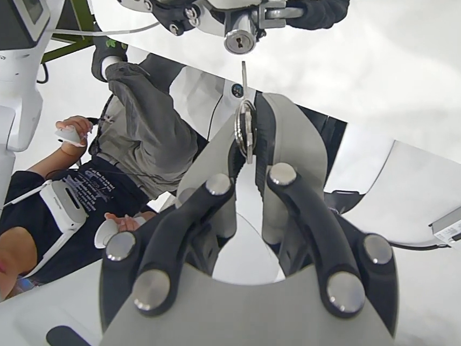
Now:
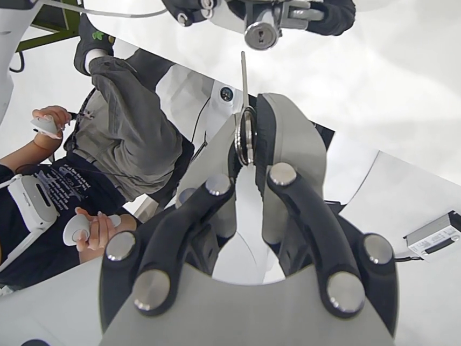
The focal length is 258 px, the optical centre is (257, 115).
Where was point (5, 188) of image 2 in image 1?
[37, 193]
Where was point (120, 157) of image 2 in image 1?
[141, 157]
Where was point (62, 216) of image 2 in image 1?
[91, 217]
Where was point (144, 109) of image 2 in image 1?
[158, 110]
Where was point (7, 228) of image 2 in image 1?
[41, 230]
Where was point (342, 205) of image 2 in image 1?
[360, 195]
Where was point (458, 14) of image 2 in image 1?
out of view
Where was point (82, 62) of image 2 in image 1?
[98, 69]
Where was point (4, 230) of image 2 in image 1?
[38, 233]
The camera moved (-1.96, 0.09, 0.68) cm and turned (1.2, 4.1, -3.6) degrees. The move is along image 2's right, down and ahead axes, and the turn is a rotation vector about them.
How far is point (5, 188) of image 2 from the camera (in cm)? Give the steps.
In image 1: (37, 193)
Lens distortion: too large to triangulate
Depth by eye ≈ 65.7 cm
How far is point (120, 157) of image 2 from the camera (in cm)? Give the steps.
In image 1: (141, 157)
Lens distortion: small
Without the rotation = (141, 157) rotated by (-1.2, -4.1, 3.6) degrees = (115, 156)
Parallax in x = 115 − 120 = -5 px, too small to triangulate
Depth by eye ≈ 80.8 cm
